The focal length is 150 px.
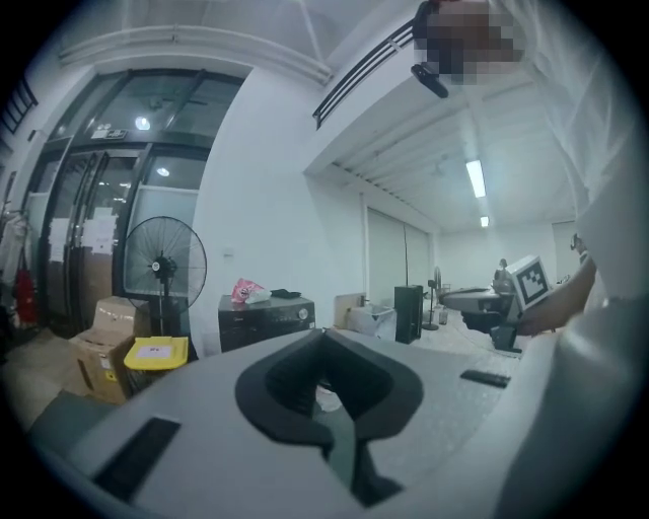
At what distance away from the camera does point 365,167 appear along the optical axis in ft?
7.172

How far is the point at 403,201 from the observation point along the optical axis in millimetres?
3247

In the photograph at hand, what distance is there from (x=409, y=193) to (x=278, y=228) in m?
2.789

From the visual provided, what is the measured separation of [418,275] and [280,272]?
4.161 m

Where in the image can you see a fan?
(163, 269)

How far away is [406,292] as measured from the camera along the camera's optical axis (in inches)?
102.81

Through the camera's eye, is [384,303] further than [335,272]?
Yes

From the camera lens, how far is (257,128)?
1537mm

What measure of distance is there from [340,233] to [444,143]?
194.1cm

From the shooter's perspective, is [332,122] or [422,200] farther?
[422,200]

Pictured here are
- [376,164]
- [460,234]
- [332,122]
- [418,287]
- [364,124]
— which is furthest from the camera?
[460,234]

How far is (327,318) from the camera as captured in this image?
200.6cm

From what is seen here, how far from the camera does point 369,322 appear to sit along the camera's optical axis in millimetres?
1821

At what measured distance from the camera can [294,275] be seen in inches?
70.18

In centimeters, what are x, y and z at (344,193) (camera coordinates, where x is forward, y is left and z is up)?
(233.3, -29.4, 104.3)

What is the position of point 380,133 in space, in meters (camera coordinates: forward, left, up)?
(1.473, -0.659, 1.500)

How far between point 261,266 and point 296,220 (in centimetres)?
70.1

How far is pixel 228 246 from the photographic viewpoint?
54.57 inches
